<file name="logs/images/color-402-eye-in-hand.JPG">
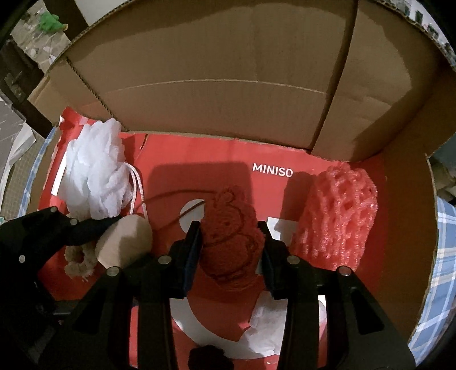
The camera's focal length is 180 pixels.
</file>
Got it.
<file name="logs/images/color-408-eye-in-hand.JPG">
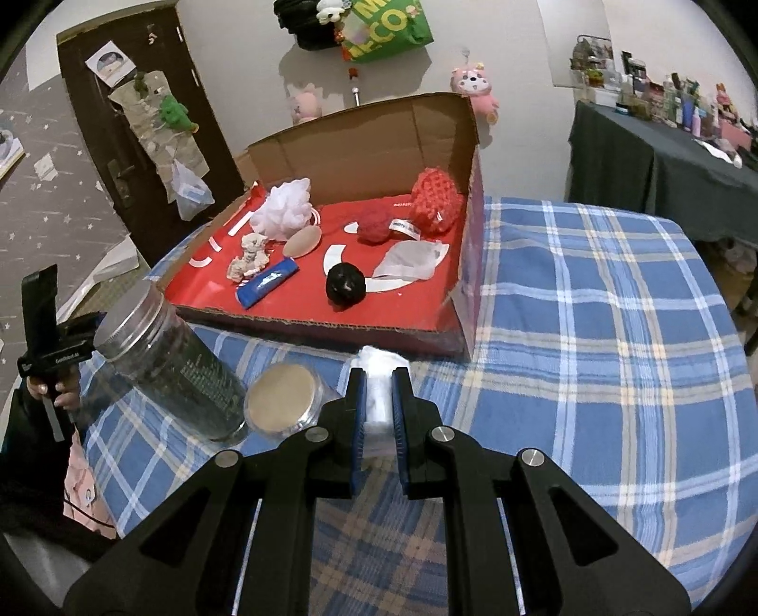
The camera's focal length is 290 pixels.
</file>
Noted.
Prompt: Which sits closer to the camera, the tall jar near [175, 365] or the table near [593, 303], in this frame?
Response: tall jar

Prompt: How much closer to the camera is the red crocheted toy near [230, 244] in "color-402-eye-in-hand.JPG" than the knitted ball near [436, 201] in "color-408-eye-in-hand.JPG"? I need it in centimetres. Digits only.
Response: 19.2

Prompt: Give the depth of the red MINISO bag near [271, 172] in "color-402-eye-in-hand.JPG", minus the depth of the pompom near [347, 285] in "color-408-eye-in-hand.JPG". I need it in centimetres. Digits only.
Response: -9.5

